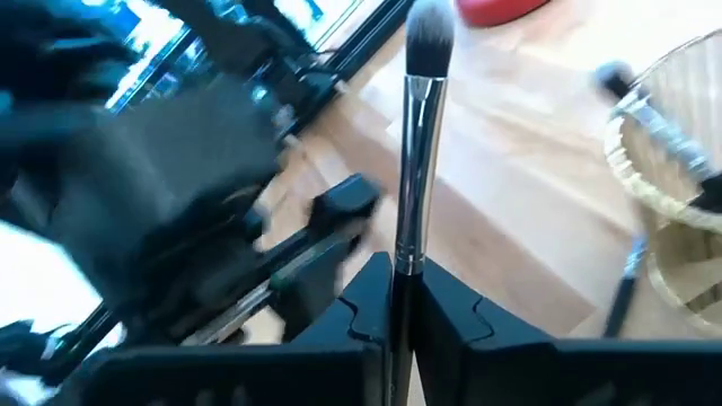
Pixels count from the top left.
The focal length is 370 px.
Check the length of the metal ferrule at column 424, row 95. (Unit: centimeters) 4.3 centimeters.
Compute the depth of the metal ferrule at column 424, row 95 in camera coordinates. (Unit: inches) 2.8 inches.
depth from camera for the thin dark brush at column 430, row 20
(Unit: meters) 0.066 meters.
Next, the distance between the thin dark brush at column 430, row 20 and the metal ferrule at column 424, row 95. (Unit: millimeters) 13 millimeters.
